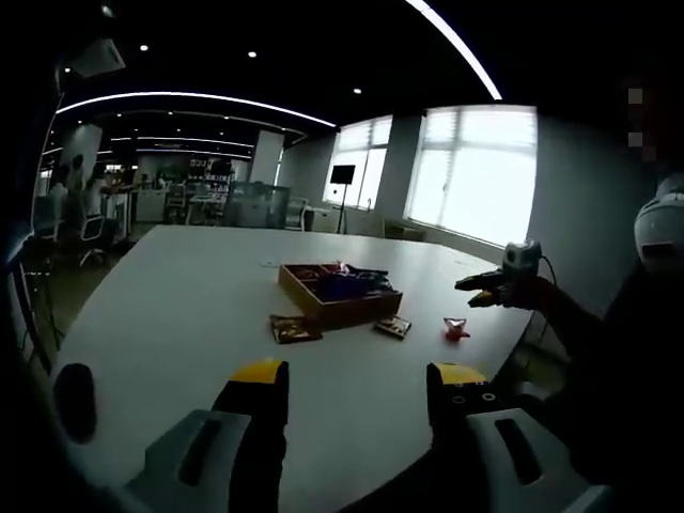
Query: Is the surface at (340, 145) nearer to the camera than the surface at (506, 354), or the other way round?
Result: The surface at (506, 354)
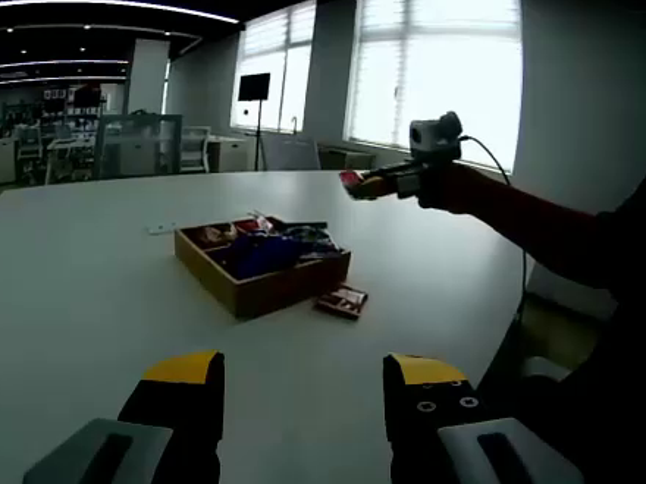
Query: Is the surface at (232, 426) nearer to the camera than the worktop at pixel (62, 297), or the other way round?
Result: The surface at (232, 426)
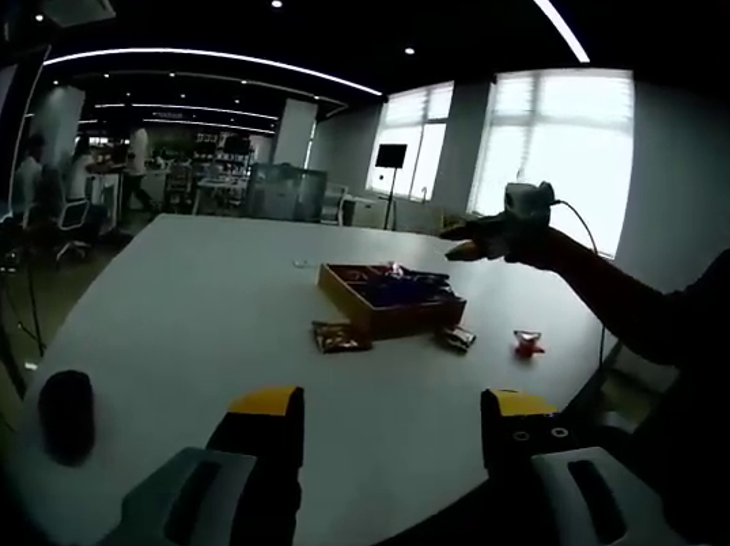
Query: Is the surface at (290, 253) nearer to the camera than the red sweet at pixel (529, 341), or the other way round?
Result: The red sweet at pixel (529, 341)
